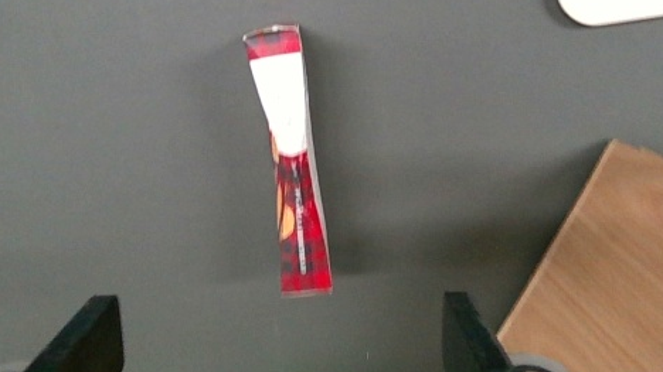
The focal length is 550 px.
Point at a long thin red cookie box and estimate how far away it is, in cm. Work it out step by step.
Location: (291, 171)
Edge pixels: (270, 27), (311, 293)
Span in the image = √((311 − 270)² + (293 − 27)²) = 269 px
True span ≈ 21.0 cm
Depth = focal length × true span / span in the image = 550 × 21.0 / 269 = 42.9 cm
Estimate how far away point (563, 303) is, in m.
0.472
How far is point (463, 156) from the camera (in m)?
0.519
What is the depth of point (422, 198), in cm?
52.8
